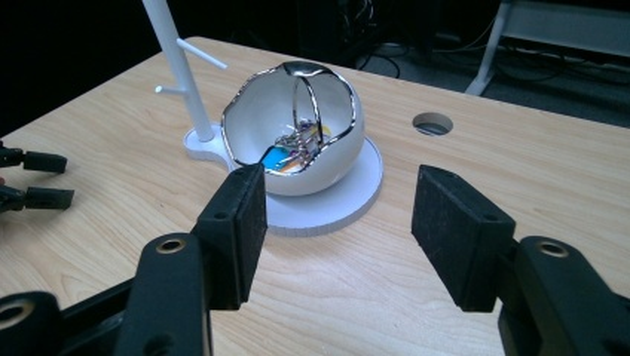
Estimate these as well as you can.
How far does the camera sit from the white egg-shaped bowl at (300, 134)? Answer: 0.341 m
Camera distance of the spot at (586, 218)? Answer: 0.297 m
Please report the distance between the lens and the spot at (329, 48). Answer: 1.650 m
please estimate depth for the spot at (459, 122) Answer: 0.408 m
